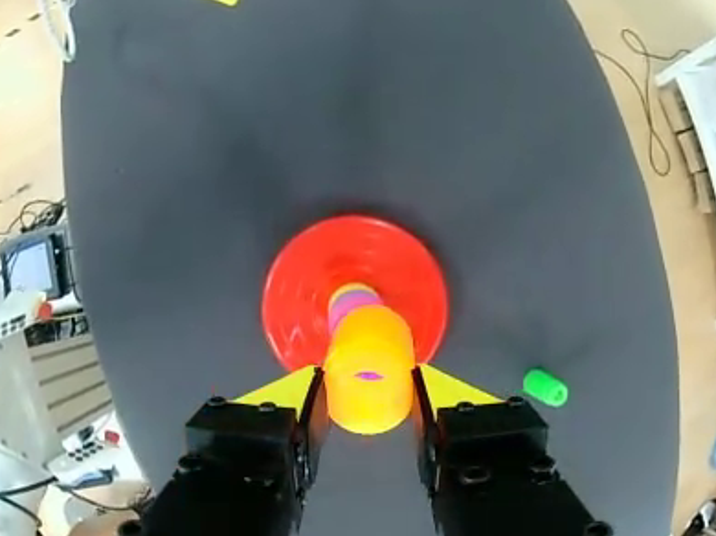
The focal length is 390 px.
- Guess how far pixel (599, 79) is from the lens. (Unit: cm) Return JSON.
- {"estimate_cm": 37.2}
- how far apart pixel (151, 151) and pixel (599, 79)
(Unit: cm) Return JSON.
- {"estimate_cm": 53.4}
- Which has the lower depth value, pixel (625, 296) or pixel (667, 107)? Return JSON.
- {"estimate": "pixel (625, 296)"}
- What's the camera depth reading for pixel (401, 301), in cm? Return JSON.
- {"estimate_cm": 34.7}
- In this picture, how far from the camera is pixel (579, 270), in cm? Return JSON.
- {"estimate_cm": 37.6}
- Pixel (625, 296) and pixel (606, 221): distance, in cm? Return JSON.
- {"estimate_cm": 9.3}
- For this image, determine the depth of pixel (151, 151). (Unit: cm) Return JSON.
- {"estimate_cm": 36.0}
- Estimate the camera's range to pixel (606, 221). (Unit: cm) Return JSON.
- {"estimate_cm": 37.6}
